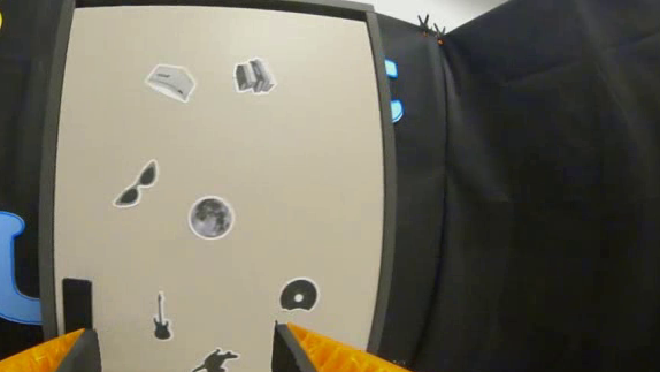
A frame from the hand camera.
does the closed cabinet door seen at (217, 249) sit closer to the lens than pixel (29, 116) does
Options: No | Yes
Answer:
Yes
Depth estimate for the dark handle seen at (77, 303), please.
Options: 548 millimeters | 1019 millimeters | 294 millimeters
Answer:
294 millimeters
Work out how far pixel (424, 283) is from the camera's viewpoint.
Options: 1224 millimeters | 783 millimeters | 1911 millimeters
Answer:
1224 millimeters
What's the camera depth reading for pixel (151, 96)?
Options: 112 millimeters | 334 millimeters | 232 millimeters | 162 millimeters
Answer:
334 millimeters
Can you tell me whether pixel (442, 313) or pixel (56, 165) is closer to the camera?
Options: pixel (442, 313) | pixel (56, 165)
Answer:
pixel (56, 165)
What's the range from the camera to pixel (84, 174)?
Options: 304 millimeters | 163 millimeters
Answer:
304 millimeters
How far is pixel (154, 180) from where the picture was taken?
Options: 76 millimeters | 36 millimeters | 159 millimeters | 333 millimeters
Answer:
333 millimeters
